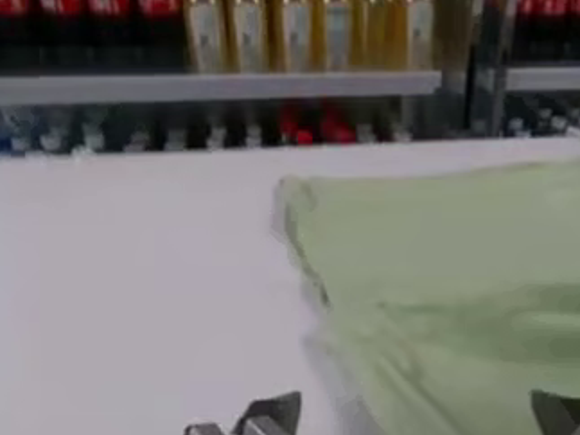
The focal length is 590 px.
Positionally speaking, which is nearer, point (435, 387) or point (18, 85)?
point (435, 387)

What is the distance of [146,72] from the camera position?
1.035 m

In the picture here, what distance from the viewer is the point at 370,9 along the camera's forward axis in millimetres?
1037

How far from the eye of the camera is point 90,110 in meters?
1.236

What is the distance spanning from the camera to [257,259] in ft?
1.268

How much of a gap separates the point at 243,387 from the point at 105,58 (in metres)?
0.869

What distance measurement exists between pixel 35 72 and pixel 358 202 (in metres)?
0.765

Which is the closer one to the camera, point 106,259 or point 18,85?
point 106,259

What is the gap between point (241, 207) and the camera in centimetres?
45.0

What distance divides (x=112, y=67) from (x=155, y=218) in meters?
0.676

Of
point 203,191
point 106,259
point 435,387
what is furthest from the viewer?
point 203,191

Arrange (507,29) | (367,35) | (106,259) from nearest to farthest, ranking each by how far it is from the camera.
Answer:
(106,259) < (507,29) < (367,35)

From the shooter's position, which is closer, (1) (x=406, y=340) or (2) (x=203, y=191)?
(1) (x=406, y=340)

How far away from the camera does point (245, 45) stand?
103.7cm

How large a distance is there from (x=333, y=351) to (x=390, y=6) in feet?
2.842

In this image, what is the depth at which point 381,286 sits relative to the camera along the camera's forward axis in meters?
0.351

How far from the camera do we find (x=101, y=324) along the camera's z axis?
0.336 meters

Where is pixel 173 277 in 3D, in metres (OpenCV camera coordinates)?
(-0.069, 0.037, 0.373)

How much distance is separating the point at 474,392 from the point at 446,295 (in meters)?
0.080

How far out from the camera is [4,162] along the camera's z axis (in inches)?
20.79

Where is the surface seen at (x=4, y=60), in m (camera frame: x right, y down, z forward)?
(-0.441, -0.243, 1.030)

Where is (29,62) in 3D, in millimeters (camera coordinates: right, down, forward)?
(-404, -243, 1032)

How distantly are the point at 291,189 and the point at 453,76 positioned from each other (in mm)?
686
